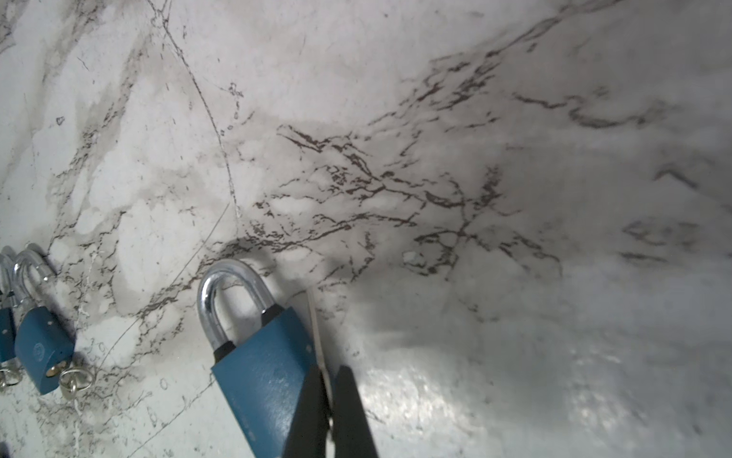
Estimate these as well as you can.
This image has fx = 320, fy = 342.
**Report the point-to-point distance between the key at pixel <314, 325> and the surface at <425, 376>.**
4.2 centimetres.

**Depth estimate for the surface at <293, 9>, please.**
10.9 centimetres.

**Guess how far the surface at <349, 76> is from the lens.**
10.6 centimetres.

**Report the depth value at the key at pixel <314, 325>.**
12.4 centimetres.

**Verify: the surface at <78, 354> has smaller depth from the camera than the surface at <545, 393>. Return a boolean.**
False

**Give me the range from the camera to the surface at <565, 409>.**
10.0 centimetres.

